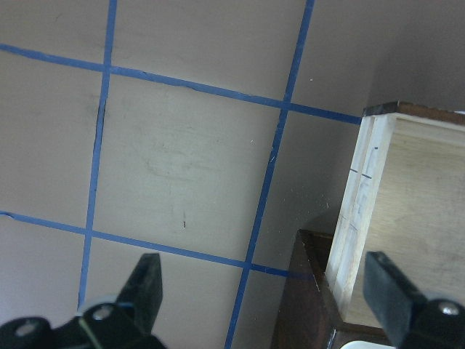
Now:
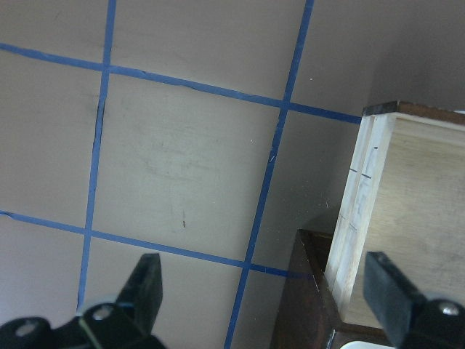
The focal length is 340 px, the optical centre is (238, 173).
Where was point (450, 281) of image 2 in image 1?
[450, 281]
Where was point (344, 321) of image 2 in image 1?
[344, 320]
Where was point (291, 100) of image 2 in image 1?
[292, 101]
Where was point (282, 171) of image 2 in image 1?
[283, 171]
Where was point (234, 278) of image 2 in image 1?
[234, 278]
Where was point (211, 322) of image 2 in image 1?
[212, 322]
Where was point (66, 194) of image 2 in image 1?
[67, 194]
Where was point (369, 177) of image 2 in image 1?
[369, 177]
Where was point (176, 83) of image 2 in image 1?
[177, 84]
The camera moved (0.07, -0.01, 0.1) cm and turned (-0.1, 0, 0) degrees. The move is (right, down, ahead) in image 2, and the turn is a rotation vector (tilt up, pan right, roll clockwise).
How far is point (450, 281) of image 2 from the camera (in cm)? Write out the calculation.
Same point in image 1: (450, 281)
Lens distortion: small
Without the rotation = (450, 281) rotated by (0.1, 0, 0) degrees = (450, 280)
Shift in y = 280 - 281 = -1 px, too small to triangulate
Estimated depth ~ 34.5 cm
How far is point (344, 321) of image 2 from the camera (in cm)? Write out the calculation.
Same point in image 1: (344, 320)
Lens distortion: small
Without the rotation = (344, 320) rotated by (0.1, 0, 0) degrees = (344, 319)
Shift in y = 319 - 321 = -2 px, too small to triangulate
Estimated depth ~ 28.4 cm
